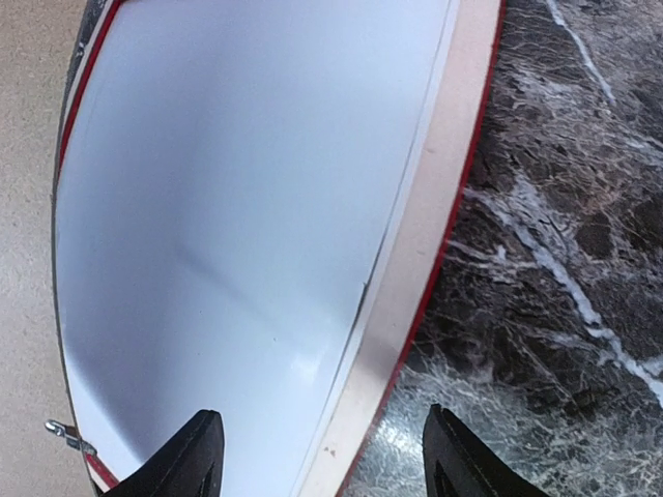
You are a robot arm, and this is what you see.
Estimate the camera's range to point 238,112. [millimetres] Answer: 170mm
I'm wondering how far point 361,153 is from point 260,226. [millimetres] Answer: 56mm
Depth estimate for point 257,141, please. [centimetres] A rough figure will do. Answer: 16cm
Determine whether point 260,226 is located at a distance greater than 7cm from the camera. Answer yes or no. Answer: Yes
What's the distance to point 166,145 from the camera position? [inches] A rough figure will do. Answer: 8in
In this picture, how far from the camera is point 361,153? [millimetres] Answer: 140mm
